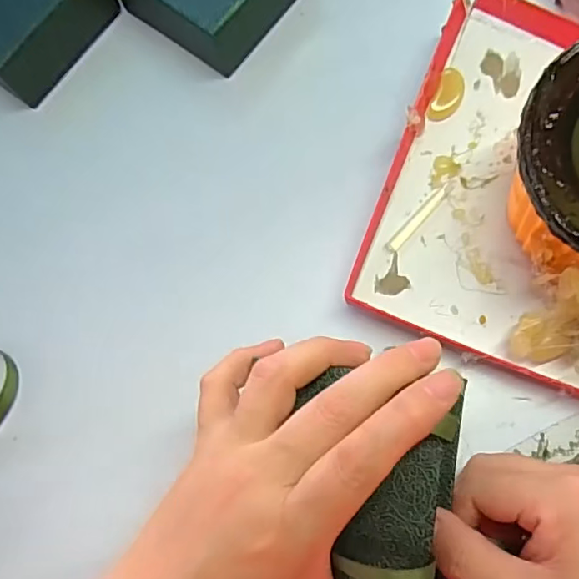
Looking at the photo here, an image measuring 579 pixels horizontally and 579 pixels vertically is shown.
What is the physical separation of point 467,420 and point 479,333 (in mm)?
52

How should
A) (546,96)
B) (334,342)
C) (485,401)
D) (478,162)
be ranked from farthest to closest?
1. (478,162)
2. (485,401)
3. (546,96)
4. (334,342)

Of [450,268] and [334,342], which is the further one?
[450,268]

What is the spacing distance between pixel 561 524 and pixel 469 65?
271mm

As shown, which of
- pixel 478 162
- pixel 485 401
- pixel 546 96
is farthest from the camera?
pixel 478 162

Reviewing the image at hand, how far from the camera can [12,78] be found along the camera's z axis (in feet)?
1.249

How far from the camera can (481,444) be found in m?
0.282

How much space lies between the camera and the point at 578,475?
0.188 metres

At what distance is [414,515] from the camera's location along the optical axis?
190 millimetres

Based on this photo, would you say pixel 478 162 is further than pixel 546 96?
Yes

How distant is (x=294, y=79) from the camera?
0.388 metres

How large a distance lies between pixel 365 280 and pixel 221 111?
6.44 inches

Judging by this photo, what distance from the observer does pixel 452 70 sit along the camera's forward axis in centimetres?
33.1

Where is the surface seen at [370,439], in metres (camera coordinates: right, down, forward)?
(0.028, 0.050, 0.167)

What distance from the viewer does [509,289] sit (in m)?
0.300

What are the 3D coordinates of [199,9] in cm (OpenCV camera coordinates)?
(-4.8, -16.0, 35.8)

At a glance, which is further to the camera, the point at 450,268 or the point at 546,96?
the point at 450,268

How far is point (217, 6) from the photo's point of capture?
357 mm

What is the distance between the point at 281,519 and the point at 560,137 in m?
0.211

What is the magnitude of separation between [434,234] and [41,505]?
0.298 m

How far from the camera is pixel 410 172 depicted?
1.071 feet

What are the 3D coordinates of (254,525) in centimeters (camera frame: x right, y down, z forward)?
(-1.2, 8.3, 17.7)

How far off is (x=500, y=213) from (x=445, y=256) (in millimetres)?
42
